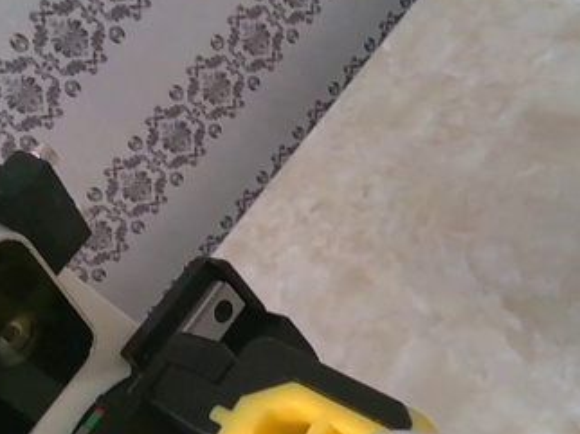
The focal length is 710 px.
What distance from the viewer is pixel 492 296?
0.468 m

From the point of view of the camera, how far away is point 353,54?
76.6cm

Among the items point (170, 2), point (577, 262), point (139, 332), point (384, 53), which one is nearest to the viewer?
point (139, 332)

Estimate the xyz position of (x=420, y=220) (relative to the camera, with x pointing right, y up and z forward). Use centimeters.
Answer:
(9.8, -0.4, 54.1)

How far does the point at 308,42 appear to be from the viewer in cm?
73.1

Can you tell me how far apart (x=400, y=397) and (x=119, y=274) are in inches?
13.43

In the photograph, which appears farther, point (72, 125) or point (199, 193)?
point (199, 193)

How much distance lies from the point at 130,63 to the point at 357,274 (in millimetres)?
276

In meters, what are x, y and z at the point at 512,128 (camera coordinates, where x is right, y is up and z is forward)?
(0.165, 0.064, 0.540)

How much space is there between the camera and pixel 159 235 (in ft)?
2.317

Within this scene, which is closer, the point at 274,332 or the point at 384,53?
the point at 274,332

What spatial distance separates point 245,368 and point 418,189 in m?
0.429

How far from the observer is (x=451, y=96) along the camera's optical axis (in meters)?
0.598

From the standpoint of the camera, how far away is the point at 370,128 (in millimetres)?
636

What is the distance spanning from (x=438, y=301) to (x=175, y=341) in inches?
13.98

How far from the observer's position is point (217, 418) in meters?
0.141

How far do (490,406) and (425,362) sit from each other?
5.6 centimetres

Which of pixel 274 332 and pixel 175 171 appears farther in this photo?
pixel 175 171

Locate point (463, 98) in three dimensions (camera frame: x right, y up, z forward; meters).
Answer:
(0.140, 0.094, 0.590)

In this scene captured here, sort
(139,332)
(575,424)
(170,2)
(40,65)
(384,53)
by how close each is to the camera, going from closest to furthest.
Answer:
(139,332), (575,424), (40,65), (170,2), (384,53)

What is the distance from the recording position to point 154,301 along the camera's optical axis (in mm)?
727

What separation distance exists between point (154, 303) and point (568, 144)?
0.425 meters

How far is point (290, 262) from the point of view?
0.598 metres
